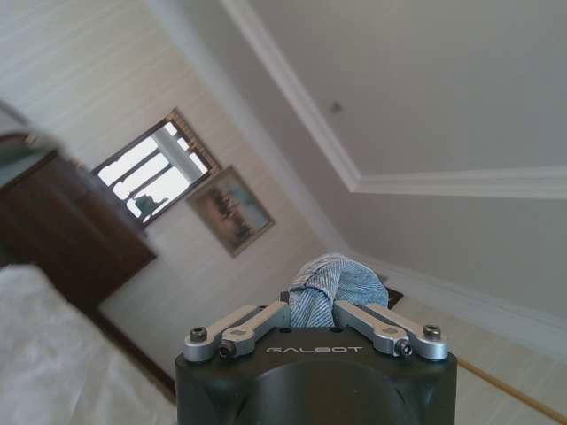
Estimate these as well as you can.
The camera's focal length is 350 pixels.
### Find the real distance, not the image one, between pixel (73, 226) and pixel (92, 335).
Close to 1.6 metres.

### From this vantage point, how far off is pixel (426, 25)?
Close to 1.6 metres.

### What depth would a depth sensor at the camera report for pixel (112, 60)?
Around 3.1 metres.

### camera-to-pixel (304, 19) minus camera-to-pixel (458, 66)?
It's 0.6 metres deeper.

